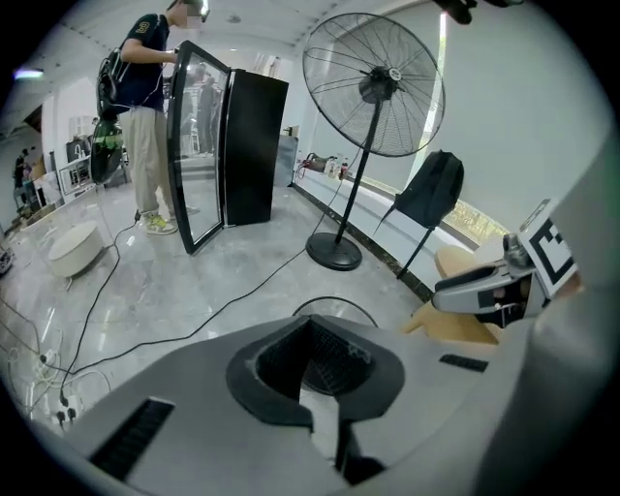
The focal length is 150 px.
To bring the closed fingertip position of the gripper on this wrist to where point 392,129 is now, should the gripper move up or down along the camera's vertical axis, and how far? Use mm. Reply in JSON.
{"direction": "up", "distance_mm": 638}

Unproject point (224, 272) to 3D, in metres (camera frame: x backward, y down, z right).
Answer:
(-0.689, 0.140, -0.429)

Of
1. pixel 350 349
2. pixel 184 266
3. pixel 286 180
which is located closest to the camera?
pixel 350 349

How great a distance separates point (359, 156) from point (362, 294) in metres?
1.27

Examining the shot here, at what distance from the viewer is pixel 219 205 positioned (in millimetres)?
885

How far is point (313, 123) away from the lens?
1.69 m

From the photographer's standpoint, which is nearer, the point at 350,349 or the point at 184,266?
the point at 350,349

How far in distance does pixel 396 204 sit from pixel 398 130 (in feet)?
1.53

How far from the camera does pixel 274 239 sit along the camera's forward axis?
3.340 ft

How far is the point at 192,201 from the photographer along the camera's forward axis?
63.1 cm

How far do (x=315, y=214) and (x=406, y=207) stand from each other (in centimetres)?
92.0

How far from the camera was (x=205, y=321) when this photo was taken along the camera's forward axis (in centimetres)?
47.2

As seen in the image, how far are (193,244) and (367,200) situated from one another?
1.22 metres

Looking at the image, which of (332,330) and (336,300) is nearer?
(332,330)

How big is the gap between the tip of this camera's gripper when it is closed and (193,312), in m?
0.64

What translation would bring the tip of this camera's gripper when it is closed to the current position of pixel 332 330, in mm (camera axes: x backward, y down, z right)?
(30, -2, 7)

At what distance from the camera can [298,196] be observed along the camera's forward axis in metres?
2.00

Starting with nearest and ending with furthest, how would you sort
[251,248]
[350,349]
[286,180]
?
[350,349] < [251,248] < [286,180]

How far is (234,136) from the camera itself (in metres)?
0.70

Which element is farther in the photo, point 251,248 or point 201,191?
point 251,248

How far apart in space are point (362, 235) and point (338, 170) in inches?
30.85

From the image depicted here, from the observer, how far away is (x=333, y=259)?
2.965 feet

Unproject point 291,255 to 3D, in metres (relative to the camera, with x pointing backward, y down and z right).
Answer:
(-0.916, 0.061, -0.106)

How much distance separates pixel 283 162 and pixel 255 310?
218.9 centimetres

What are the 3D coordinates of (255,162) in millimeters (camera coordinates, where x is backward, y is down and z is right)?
(-862, -550, -346)

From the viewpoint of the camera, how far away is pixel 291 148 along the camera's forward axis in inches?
78.77

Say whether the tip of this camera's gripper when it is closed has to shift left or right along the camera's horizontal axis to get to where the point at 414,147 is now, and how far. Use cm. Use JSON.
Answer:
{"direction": "right", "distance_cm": 49.5}
